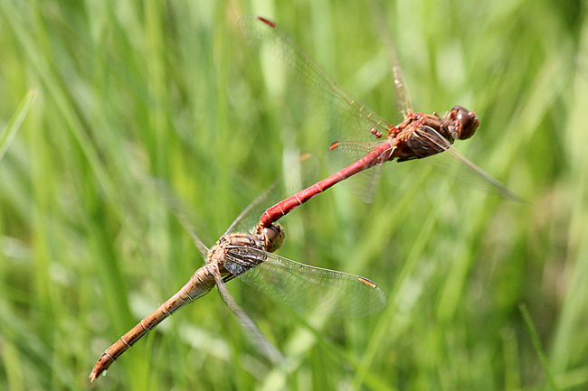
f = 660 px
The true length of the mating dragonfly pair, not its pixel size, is 67 mm.
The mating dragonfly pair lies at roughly 105 mm from the camera.
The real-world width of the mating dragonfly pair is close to 48 mm.
